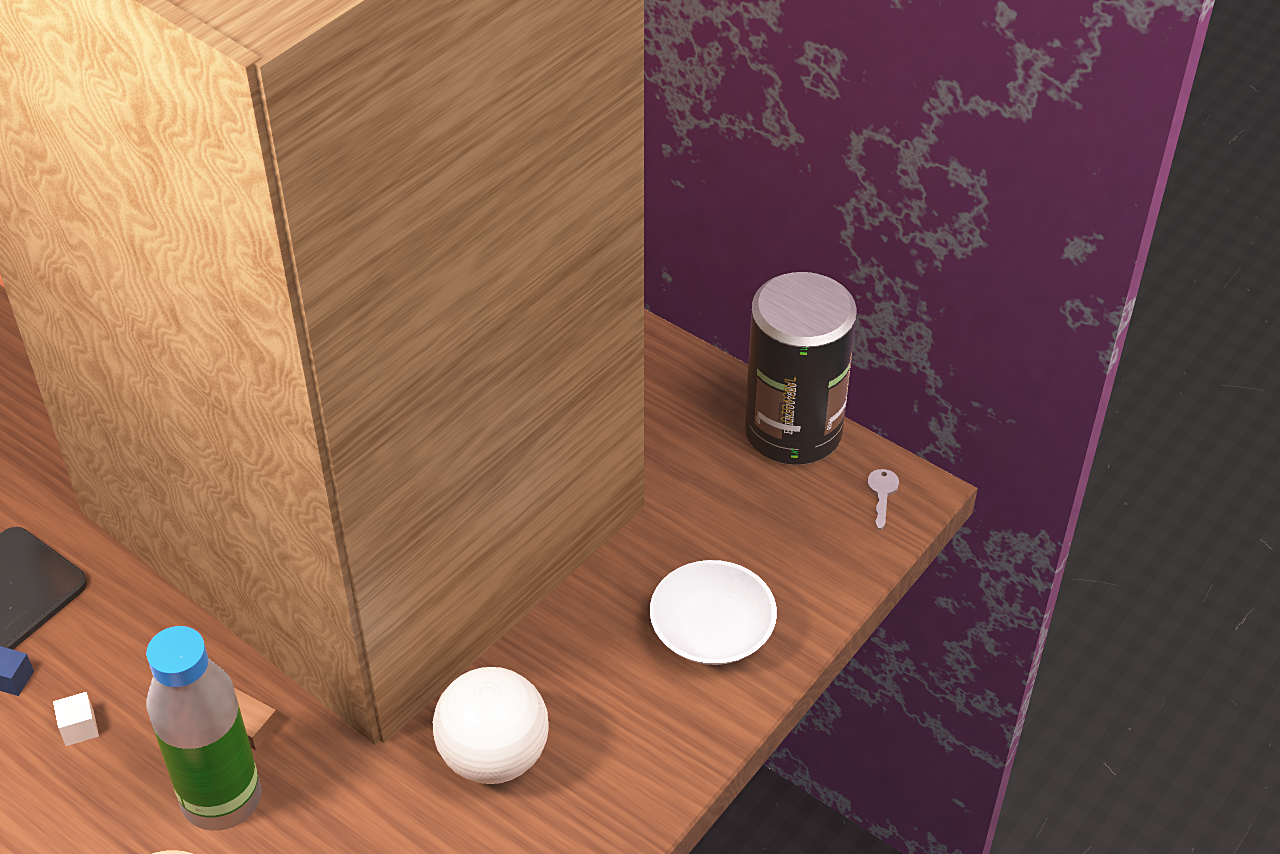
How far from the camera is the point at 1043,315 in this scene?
1405 mm

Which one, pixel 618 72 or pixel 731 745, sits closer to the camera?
pixel 618 72

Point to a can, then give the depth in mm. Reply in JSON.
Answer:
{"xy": [799, 367], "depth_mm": 1230}

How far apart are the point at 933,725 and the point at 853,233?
56.2 cm

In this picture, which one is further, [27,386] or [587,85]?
[27,386]

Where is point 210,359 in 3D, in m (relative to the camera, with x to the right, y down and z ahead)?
(-0.216, -0.034, 0.986)

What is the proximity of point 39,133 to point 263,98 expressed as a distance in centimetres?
21.6

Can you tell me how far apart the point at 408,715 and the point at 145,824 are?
162 mm

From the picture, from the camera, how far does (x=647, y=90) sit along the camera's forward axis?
1.525 m

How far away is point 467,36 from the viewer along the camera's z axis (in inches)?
34.78

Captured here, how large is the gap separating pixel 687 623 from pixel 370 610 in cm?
22.9

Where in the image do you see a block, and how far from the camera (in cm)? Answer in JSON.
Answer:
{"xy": [75, 719], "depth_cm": 115.2}

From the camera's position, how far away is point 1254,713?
212.7 cm

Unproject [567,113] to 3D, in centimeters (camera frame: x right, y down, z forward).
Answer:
(-3.6, -15.6, 97.9)

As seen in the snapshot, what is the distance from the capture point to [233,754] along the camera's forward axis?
1.083 meters

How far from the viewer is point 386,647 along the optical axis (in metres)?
1.108

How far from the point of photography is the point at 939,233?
1420 mm

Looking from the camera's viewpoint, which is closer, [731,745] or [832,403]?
[731,745]

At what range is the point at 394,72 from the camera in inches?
33.69
